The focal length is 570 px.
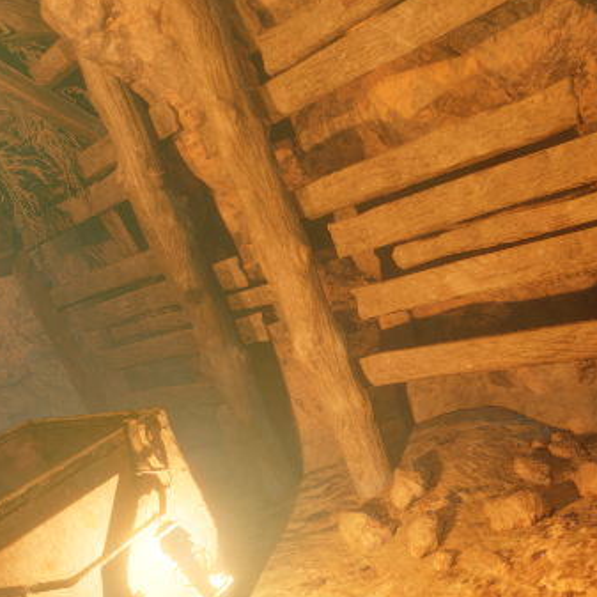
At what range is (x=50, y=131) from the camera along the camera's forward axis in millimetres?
5401

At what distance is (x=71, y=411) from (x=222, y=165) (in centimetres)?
615

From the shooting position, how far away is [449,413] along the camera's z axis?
4749mm

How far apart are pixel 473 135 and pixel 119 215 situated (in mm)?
3591

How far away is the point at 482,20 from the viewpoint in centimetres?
330

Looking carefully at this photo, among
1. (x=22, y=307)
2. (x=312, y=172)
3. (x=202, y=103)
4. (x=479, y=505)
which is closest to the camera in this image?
(x=479, y=505)

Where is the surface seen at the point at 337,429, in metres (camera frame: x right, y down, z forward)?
(0.32, 1.01, 4.24)

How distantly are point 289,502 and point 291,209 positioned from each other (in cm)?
253

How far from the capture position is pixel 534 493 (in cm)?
323

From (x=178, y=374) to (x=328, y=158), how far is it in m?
3.51

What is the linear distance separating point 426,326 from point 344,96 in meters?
1.87

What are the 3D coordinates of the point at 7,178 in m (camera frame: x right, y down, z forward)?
(-2.49, -1.02, 5.50)

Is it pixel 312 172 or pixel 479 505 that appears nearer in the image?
pixel 479 505

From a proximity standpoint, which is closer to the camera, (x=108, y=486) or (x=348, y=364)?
(x=108, y=486)

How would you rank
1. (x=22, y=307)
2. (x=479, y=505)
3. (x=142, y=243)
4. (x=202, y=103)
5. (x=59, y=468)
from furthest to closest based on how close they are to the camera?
(x=22, y=307) → (x=142, y=243) → (x=202, y=103) → (x=479, y=505) → (x=59, y=468)

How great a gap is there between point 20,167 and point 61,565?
12.7ft

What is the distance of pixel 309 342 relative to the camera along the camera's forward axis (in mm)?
4119

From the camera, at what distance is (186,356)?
5.75 metres

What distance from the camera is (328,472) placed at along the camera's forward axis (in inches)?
197

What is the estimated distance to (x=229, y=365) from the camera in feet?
16.1

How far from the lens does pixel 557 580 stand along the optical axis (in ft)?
8.52

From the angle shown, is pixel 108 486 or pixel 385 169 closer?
pixel 108 486

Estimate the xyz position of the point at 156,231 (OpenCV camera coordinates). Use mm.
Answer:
(-1088, -509, 4787)
